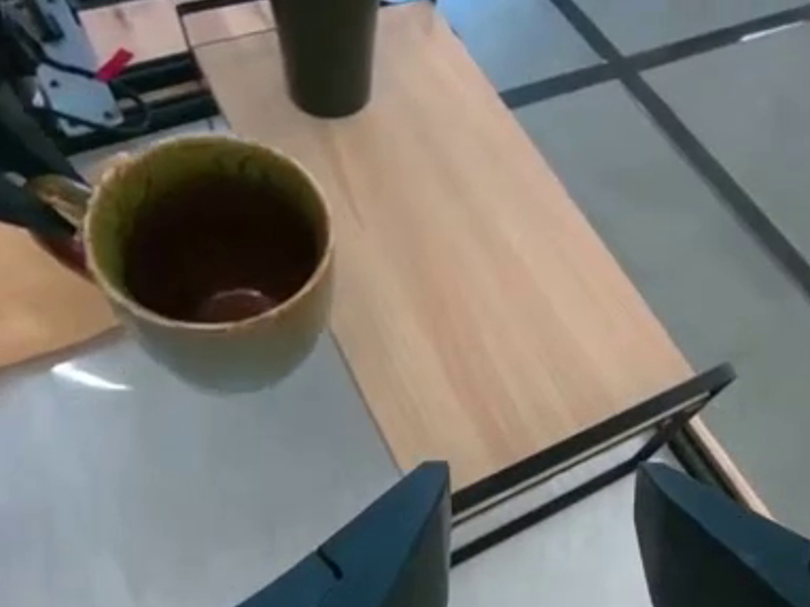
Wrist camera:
- if the hand moves 10 cm straight ahead, does it still fall short of the tan mug
- Yes
- Which way is the tan mug from the gripper, left or right?
- Left
